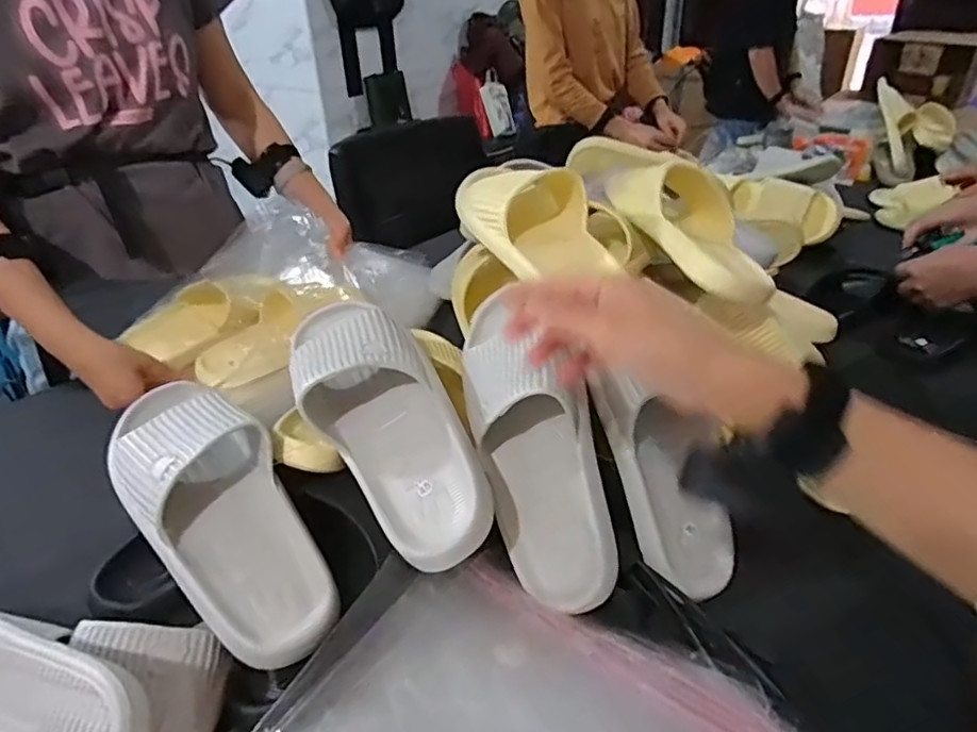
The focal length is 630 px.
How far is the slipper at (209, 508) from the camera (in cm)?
50.5
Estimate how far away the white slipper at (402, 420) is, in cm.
53.4
